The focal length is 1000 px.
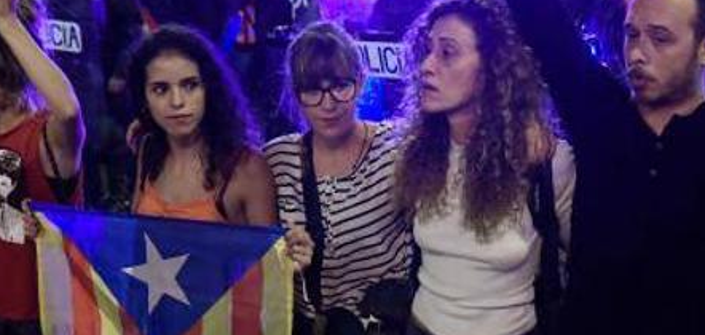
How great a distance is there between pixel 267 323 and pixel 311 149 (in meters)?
0.51

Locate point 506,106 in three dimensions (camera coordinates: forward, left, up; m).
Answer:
(2.62, -0.40, 0.16)

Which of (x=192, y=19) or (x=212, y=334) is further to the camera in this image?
(x=192, y=19)

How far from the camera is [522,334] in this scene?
265 centimetres

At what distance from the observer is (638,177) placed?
2331 mm

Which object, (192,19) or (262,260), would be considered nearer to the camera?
(262,260)

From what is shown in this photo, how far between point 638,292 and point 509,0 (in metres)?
0.79

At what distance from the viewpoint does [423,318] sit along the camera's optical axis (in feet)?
8.96

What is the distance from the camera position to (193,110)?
293 cm

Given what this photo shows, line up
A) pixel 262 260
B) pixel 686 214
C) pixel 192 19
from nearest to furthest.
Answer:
1. pixel 686 214
2. pixel 262 260
3. pixel 192 19

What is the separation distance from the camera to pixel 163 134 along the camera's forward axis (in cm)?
306

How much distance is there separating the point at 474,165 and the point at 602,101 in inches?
14.6

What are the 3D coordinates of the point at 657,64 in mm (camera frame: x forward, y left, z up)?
(2287, -704, 237)

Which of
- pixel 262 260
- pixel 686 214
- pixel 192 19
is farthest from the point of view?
pixel 192 19

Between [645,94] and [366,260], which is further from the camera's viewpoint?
[366,260]

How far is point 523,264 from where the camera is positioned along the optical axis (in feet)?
8.60

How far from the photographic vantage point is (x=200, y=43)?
3012 millimetres

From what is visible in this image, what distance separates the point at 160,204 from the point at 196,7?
4483 mm

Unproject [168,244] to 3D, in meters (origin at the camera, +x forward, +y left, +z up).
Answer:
(2.79, 0.51, -0.21)

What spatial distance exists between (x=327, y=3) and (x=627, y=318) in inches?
215

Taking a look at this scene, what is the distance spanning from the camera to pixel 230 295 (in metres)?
2.78

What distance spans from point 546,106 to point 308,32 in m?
0.71

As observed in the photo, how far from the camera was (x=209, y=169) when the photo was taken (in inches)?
116
